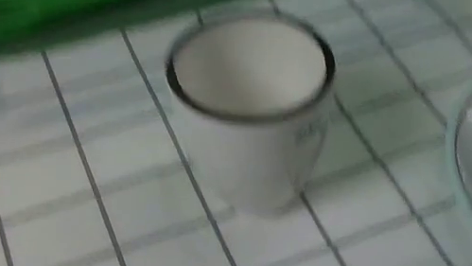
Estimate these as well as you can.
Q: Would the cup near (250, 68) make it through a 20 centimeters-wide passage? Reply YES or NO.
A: YES.
